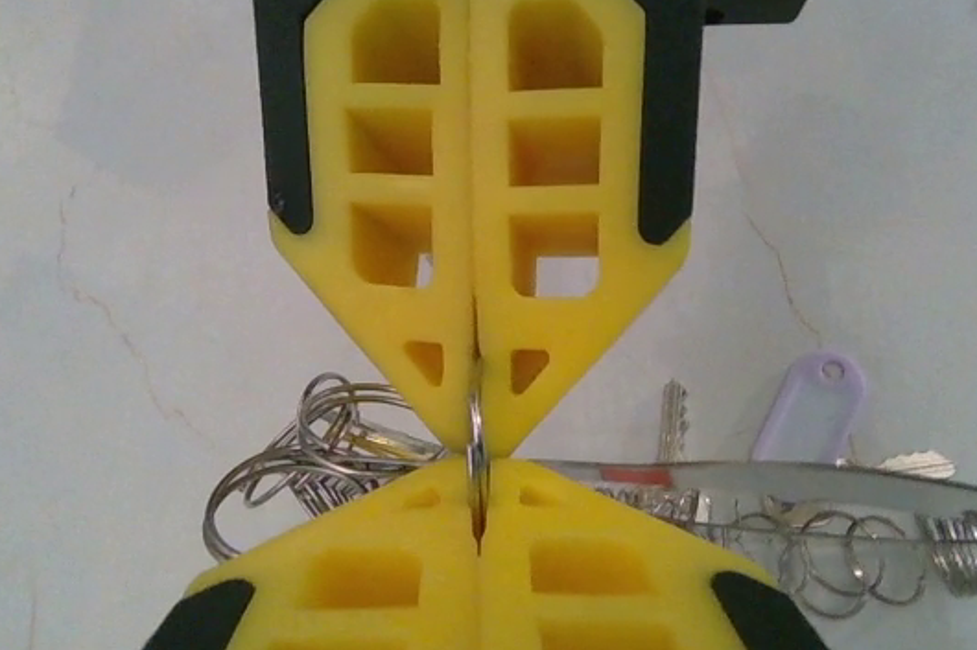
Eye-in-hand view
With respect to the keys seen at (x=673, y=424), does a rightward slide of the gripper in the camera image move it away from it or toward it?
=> toward it
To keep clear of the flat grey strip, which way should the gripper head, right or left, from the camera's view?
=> left
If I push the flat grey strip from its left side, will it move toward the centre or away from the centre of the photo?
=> away from the centre
